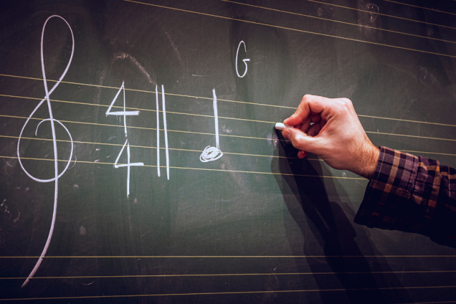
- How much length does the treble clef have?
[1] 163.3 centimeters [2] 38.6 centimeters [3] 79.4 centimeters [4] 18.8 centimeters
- 2
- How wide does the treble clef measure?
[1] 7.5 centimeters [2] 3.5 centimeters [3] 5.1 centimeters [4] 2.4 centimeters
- 1
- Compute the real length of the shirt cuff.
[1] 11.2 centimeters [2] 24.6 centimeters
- 1
